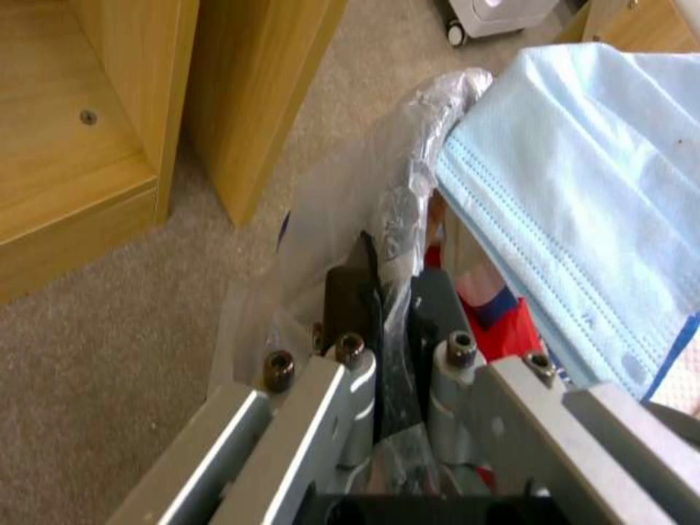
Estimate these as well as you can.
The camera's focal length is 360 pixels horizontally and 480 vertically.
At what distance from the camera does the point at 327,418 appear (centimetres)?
7.6
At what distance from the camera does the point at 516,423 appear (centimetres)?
7.2
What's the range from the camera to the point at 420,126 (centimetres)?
12.9
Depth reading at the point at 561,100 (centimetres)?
14.6
